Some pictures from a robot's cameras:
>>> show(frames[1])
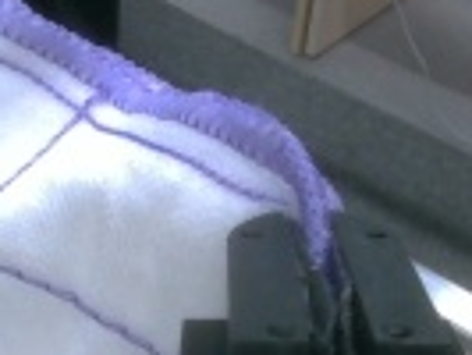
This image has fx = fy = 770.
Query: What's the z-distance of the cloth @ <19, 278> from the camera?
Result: Close to 12.7 cm.
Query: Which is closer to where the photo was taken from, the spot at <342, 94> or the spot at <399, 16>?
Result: Looks like the spot at <342, 94>.
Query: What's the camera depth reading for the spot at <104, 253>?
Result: I'd estimate 12.0 cm.
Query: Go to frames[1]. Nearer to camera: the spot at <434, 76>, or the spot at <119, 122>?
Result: The spot at <119, 122>.
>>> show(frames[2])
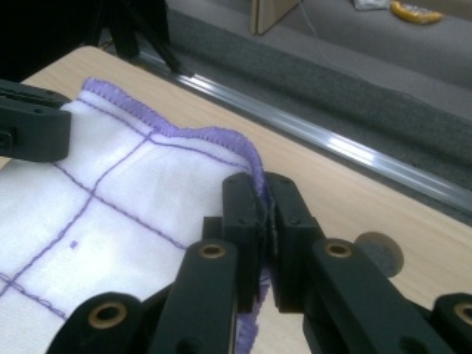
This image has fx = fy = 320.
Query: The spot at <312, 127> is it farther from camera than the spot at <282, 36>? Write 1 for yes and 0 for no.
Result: 0
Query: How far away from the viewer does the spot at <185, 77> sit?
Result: About 142.0 cm from the camera.
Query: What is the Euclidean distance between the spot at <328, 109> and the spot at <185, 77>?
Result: roughly 63.4 cm
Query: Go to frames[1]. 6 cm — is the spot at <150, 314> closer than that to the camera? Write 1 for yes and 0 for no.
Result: 0
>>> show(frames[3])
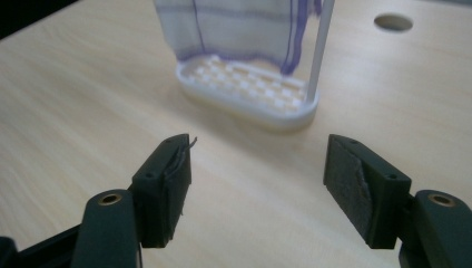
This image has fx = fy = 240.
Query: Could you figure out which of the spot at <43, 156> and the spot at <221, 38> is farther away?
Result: The spot at <43, 156> is the more distant one.
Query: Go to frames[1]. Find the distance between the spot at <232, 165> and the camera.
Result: Looks like 11.5 cm.
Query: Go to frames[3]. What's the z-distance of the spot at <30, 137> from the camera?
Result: I'd estimate 27.7 cm.
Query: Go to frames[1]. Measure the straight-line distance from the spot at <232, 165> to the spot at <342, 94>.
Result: They're about 163.7 cm apart.
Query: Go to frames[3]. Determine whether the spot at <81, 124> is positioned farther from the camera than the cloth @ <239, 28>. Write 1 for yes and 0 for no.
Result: 1
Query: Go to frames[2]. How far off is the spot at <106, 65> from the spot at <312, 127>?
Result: Around 88.4 cm, point to point.
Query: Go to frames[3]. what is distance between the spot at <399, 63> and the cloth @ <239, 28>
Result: I'd say 21.1 cm.
